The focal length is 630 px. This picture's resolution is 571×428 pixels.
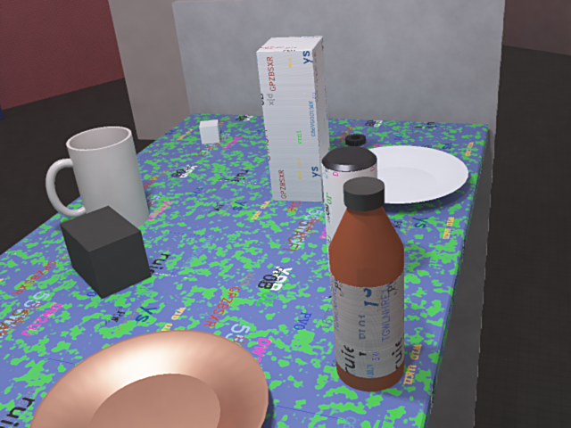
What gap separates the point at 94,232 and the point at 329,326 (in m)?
0.27

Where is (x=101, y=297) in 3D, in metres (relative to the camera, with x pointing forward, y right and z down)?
(0.657, -0.193, 0.088)

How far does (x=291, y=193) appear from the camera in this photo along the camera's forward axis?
31.98 inches

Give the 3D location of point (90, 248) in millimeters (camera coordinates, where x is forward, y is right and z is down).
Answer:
(635, -198, 35)

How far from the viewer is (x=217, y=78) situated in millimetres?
1134

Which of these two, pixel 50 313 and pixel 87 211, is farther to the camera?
pixel 87 211

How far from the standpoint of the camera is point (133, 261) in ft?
2.19

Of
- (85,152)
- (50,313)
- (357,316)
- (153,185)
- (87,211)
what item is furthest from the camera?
(153,185)

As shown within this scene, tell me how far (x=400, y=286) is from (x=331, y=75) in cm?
65.0

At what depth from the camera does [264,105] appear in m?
0.76

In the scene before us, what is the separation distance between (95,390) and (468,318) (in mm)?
842

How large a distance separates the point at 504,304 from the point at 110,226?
139.4 cm

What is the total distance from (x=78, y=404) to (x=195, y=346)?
0.11 metres

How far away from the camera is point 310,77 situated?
2.396 ft

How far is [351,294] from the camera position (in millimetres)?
467

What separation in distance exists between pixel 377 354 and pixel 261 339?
129 mm

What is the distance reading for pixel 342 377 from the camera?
20.44 inches

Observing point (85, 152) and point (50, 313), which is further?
point (85, 152)

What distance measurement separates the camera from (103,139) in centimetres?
79.9

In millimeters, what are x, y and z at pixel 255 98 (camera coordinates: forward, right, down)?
(1126, -54, -208)

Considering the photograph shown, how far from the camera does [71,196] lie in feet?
8.82

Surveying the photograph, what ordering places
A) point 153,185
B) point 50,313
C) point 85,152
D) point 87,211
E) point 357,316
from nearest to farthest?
point 357,316
point 50,313
point 85,152
point 87,211
point 153,185
